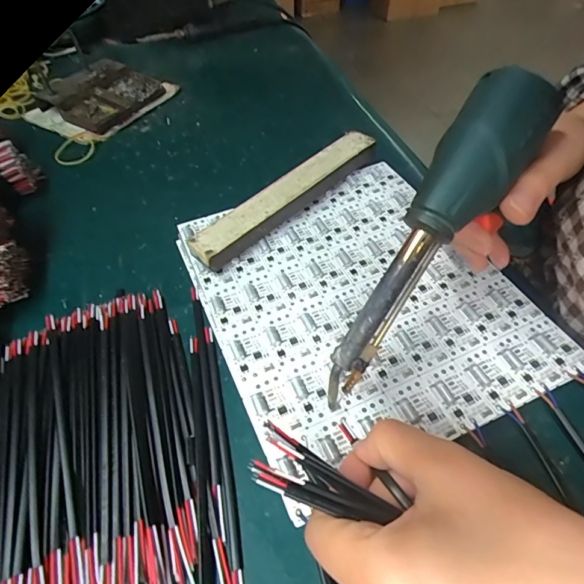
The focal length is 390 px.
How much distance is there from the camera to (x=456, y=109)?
2.532 meters

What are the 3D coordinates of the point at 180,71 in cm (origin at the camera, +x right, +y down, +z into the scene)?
(-15.2, -30.1, 54.0)

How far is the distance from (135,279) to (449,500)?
0.270 meters

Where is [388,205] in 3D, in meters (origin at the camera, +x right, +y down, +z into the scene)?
(0.084, -0.075, 0.342)

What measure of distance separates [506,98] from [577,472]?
8.10 inches

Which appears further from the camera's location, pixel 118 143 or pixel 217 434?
pixel 118 143

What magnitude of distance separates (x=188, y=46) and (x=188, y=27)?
36 mm

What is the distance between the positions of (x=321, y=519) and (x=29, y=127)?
52.2cm

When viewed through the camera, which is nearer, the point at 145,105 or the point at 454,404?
the point at 454,404

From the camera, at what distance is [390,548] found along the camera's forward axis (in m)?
0.141

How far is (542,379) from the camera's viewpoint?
9.41 inches

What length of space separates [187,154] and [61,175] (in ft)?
0.434

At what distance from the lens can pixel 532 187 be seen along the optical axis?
0.659ft

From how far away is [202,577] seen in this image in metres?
0.193

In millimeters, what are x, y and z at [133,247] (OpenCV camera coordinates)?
(-138, -39, 343)

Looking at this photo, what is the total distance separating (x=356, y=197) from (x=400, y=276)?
0.163m

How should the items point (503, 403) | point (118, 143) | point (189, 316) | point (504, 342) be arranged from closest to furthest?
point (503, 403) → point (504, 342) → point (189, 316) → point (118, 143)

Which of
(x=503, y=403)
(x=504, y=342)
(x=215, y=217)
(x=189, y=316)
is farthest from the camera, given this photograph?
(x=215, y=217)

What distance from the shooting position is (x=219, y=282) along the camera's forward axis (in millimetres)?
296

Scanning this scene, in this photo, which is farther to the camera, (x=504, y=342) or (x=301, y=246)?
(x=301, y=246)

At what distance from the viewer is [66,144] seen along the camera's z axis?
437mm

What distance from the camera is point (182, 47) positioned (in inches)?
23.37

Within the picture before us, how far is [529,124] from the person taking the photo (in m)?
0.188
